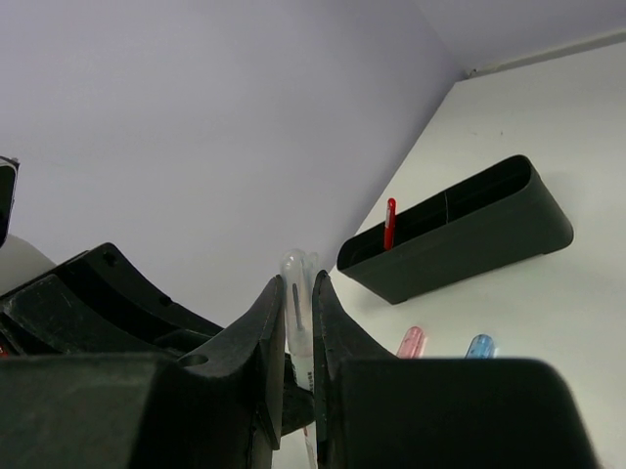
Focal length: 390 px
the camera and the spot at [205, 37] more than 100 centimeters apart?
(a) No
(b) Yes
(a) No
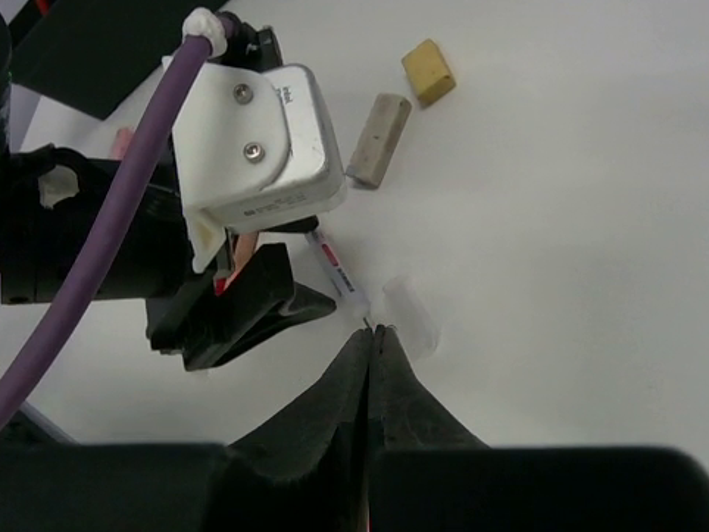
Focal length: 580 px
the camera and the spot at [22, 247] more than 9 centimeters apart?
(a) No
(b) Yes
(b) Yes
